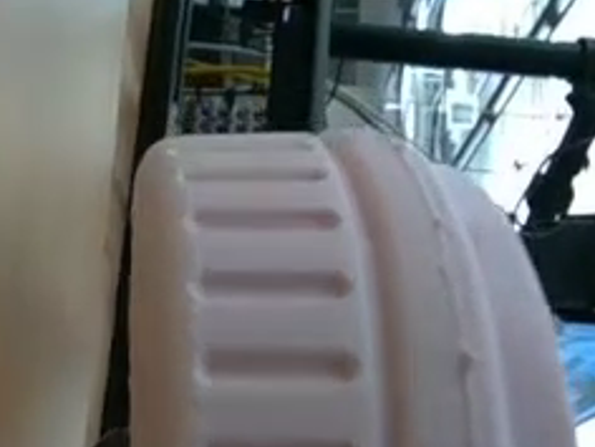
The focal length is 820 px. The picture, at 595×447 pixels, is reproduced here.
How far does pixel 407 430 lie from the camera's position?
0.207 ft

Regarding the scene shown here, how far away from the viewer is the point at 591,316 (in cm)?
70.4

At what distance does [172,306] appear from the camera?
0.067 m

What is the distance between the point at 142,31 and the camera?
0.609 m

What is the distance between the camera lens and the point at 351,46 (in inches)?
46.53

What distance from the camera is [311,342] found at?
2.61 inches

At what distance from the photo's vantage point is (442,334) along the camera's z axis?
6.8 cm

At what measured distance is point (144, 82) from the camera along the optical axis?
62.2cm

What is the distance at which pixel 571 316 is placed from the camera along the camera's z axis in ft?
2.328
